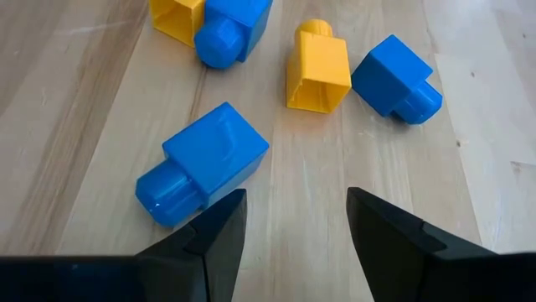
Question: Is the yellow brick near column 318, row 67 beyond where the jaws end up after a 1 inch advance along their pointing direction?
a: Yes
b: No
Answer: a

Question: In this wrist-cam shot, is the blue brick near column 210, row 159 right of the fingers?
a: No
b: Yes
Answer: a

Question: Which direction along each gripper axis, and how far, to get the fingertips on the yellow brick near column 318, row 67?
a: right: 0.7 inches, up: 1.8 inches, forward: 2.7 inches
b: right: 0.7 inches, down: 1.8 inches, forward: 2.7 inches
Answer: a

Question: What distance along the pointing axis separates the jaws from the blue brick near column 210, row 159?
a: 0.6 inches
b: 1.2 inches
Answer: a

